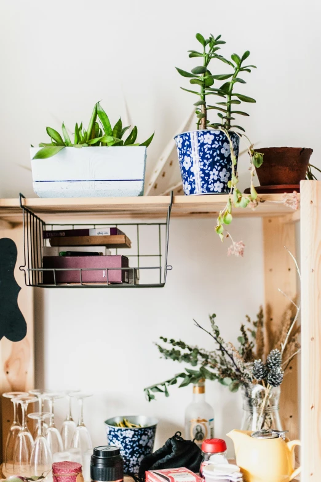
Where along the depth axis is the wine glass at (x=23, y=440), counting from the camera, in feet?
Looks like 6.0 ft.

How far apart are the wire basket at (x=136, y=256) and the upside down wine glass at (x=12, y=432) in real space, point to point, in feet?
The distance is about 1.7 ft.

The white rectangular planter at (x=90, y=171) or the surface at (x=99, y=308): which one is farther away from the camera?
The more distant is the surface at (x=99, y=308).

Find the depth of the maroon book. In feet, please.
The maroon book sits about 5.6 ft away.

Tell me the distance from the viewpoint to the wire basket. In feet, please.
Approximately 6.4 ft.

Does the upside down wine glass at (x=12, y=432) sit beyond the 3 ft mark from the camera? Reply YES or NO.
YES

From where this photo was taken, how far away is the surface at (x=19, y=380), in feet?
It's 6.4 ft away.

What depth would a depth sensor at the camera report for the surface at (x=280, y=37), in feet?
It's about 6.6 ft away.

